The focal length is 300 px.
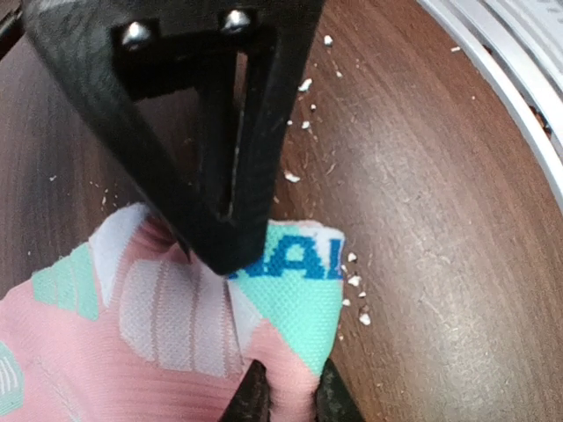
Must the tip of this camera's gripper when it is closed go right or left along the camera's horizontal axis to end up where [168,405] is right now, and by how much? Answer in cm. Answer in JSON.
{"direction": "left", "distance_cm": 4.7}

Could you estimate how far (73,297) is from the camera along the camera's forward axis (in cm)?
10.6

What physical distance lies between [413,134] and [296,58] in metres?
0.074

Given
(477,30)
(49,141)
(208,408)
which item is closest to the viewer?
(208,408)

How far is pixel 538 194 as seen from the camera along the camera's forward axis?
0.100 metres

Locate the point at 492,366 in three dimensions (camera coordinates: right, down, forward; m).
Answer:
(0.080, 0.058, 0.089)

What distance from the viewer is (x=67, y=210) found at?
0.436 ft

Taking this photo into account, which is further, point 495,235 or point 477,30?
point 477,30

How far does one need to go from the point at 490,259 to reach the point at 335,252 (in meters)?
0.069

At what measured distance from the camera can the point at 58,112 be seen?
15.5cm

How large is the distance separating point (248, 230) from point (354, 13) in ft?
0.458

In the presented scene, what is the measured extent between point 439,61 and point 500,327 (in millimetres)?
126

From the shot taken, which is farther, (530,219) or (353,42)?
(353,42)

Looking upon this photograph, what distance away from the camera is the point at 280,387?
0.075 meters

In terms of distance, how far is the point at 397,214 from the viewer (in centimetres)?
10.8

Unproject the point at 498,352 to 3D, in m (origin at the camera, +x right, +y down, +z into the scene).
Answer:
(0.083, 0.053, 0.089)

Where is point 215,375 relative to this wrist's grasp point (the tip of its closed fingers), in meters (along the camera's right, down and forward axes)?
(-0.028, 0.004, 0.002)

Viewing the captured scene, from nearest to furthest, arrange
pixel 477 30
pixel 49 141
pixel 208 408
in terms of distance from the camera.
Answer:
pixel 208 408, pixel 477 30, pixel 49 141

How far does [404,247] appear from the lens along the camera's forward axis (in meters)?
0.105

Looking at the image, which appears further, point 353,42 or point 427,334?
point 353,42

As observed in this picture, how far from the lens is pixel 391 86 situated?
121mm

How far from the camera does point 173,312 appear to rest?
9.9cm

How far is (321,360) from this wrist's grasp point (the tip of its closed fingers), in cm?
2.2

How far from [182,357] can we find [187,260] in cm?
3.7

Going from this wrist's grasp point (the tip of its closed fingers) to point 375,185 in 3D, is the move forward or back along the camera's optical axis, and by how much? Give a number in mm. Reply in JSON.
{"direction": "forward", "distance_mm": 19}

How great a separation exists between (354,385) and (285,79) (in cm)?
10.2

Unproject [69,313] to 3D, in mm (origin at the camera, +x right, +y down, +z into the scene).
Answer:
(-100, 42, 104)
